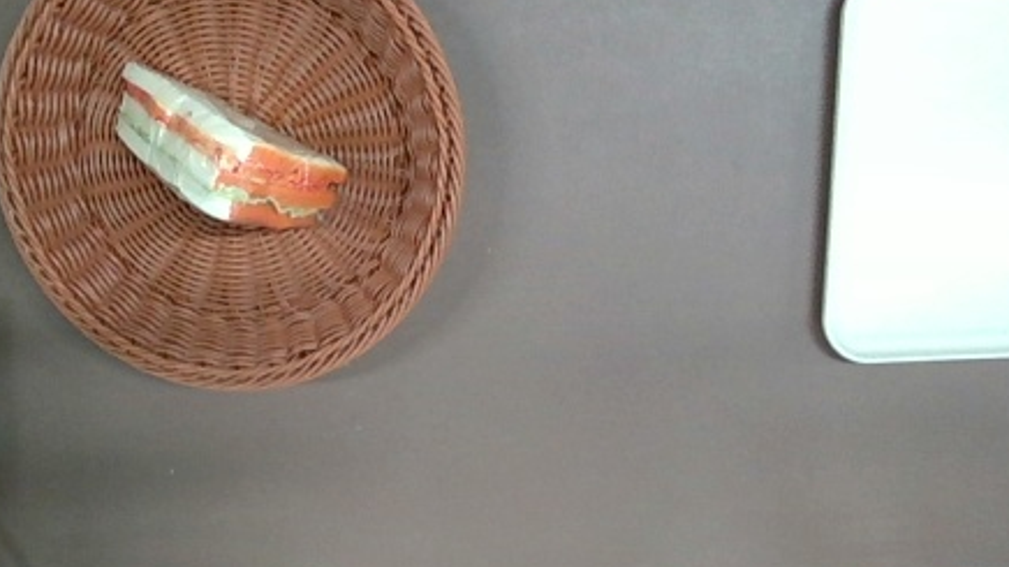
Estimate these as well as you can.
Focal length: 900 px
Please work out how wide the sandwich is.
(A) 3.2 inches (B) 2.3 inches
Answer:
(B) 2.3 inches
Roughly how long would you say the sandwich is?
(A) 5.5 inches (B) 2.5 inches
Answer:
(A) 5.5 inches
